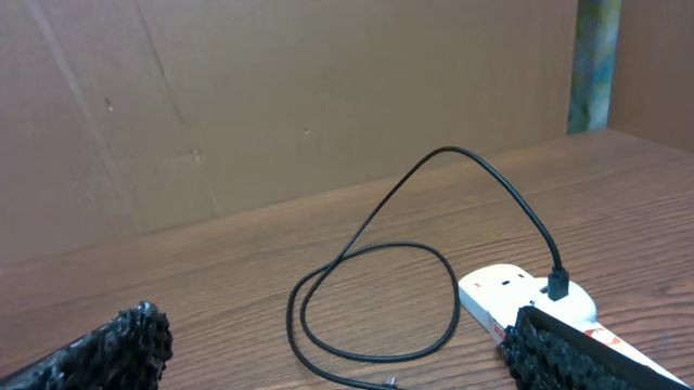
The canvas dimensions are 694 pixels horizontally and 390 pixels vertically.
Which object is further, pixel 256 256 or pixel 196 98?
pixel 196 98

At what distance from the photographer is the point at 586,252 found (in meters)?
0.369

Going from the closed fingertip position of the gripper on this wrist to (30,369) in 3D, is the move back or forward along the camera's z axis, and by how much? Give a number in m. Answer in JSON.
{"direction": "back", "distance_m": 0.035}

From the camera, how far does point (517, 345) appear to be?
0.094 meters

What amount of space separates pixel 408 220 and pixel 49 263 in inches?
24.28

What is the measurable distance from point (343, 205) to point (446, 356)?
1.056ft

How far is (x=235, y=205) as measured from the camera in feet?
2.086

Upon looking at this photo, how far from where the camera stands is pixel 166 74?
543 mm

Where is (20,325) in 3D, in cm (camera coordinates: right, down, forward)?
(-42.2, 17.2, 45.5)

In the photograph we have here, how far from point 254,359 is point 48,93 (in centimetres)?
52.4

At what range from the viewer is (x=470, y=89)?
604 mm

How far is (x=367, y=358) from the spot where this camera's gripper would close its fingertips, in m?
0.235

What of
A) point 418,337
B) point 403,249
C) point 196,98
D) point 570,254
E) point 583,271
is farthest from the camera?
point 196,98

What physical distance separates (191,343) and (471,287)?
286 mm

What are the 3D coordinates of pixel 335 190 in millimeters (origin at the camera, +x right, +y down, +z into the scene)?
(-15, -6, 640)

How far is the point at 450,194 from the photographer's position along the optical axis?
0.542 metres

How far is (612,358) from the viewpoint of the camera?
6.5 centimetres

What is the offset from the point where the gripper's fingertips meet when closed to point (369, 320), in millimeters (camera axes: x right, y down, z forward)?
(25, 89, 250)

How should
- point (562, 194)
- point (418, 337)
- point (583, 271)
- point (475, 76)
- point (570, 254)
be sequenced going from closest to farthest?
point (418, 337) → point (583, 271) → point (570, 254) → point (562, 194) → point (475, 76)

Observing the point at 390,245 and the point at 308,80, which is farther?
the point at 308,80

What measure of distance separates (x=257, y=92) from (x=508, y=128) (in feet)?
1.468

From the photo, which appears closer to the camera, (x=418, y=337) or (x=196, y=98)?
(x=418, y=337)

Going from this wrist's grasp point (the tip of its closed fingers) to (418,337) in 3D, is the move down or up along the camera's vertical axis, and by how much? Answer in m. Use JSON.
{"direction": "down", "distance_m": 0.095}

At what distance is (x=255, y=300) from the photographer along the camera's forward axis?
405 millimetres

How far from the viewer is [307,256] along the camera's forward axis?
466 mm

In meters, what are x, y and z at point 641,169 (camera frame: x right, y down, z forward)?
(0.427, -0.035, 0.499)

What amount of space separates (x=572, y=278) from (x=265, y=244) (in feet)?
1.249
